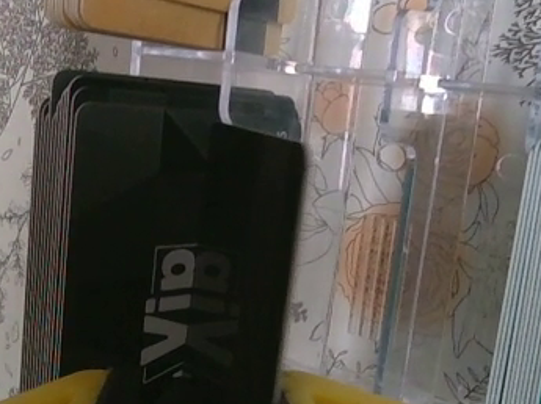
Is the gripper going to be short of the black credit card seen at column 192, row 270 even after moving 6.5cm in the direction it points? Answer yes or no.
no
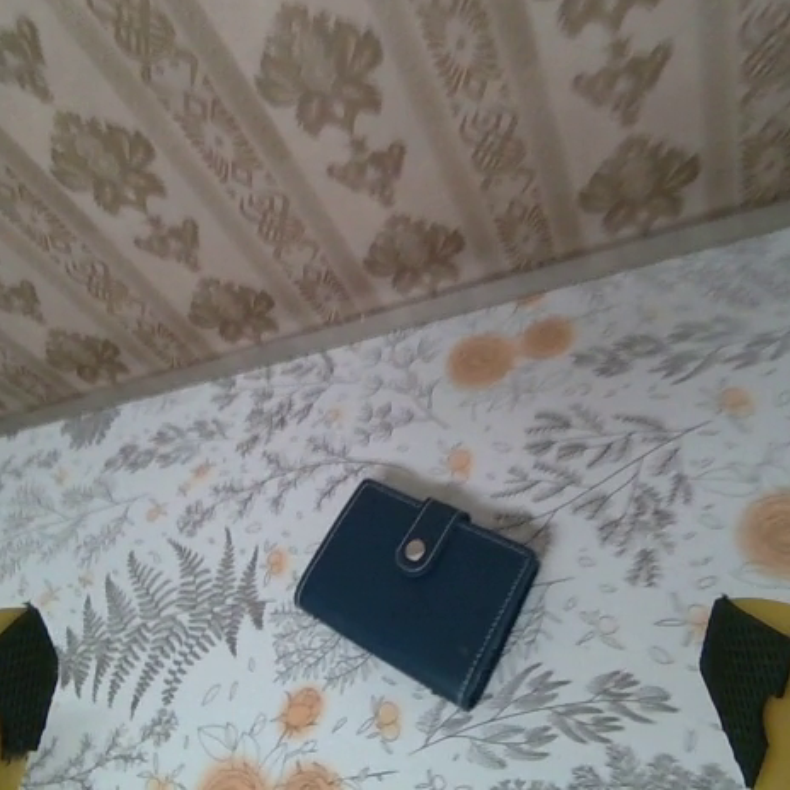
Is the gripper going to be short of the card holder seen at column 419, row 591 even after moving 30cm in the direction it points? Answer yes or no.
no
